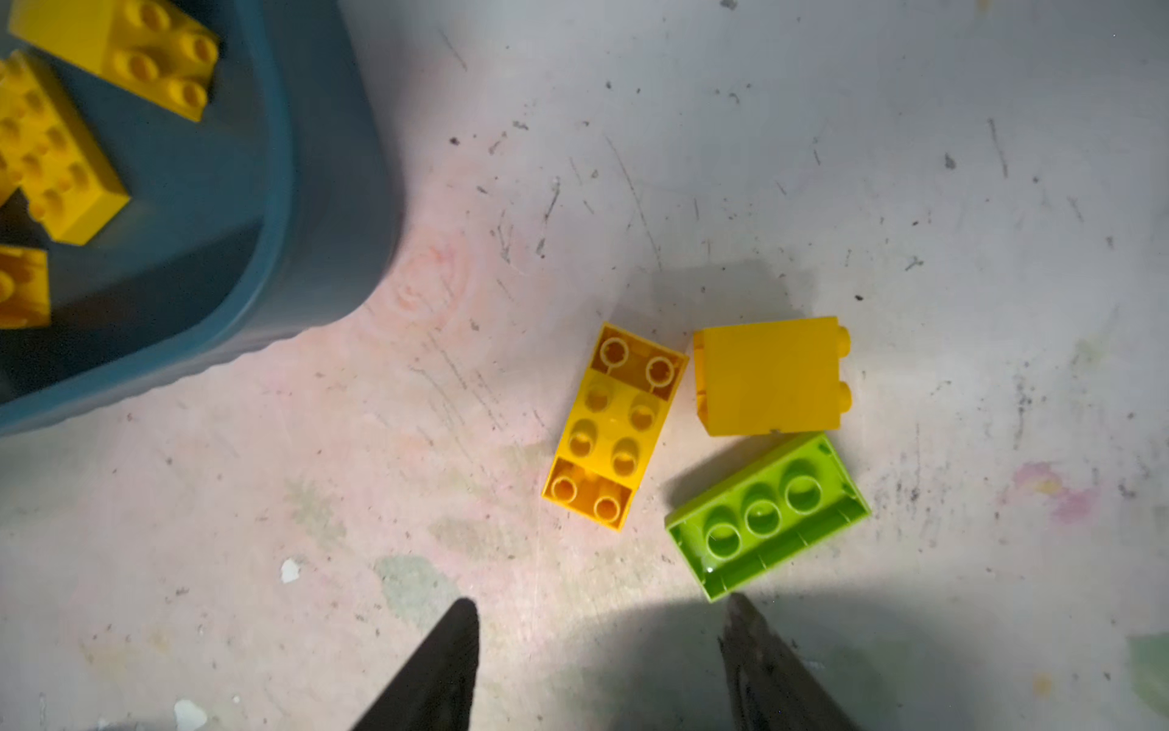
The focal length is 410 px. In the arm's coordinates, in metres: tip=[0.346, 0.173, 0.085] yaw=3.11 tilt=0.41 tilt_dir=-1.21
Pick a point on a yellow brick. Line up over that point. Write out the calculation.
Yellow brick: pixel (140, 44)
Spot straight below the gripper: (613, 522)
Offset right in the picture ≈ -0.162 m
Offset up in the picture ≈ 0.155 m
Picture right, in the arm's axes = (cos(yaw), sin(yaw)) = (cos(3.11), sin(3.11)) = (-1.000, 0.032)
Picture up, in the arm's axes = (-sin(yaw), cos(yaw)) = (-0.032, -1.000)
Move = offset right × picture right + offset up × picture up = -0.162 × (-1.000, 0.032) + 0.155 × (-0.032, -1.000) = (0.157, -0.160) m
Target = tip + move = (0.346, 0.173) + (0.157, -0.160) = (0.503, 0.013) m
Distance to move = √(0.157² + (-0.160)²) = 0.224 m
Lined up before moving (within 0.02 m)? 0.224 ≥ 0.02, so no
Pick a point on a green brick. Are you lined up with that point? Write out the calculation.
Green brick: pixel (789, 498)
Spot straight below the gripper: (613, 522)
Offset right in the picture ≈ 0.061 m
Offset up in the picture ≈ 0.006 m
Picture right, in the arm's axes = (cos(yaw), sin(yaw)) = (cos(3.11), sin(3.11)) = (-1.000, 0.032)
Picture up, in the arm's axes = (-sin(yaw), cos(yaw)) = (-0.032, -1.000)
Move = offset right × picture right + offset up × picture up = 0.061 × (-1.000, 0.032) + 0.006 × (-0.032, -1.000) = (-0.061, -0.004) m
Target = tip + move = (0.346, 0.173) + (-0.061, -0.004) = (0.285, 0.169) m
Distance to move = √((-0.061)² + (-0.004)²) = 0.061 m
Lined up (within 0.02 m)? 0.061 ≥ 0.02, so no
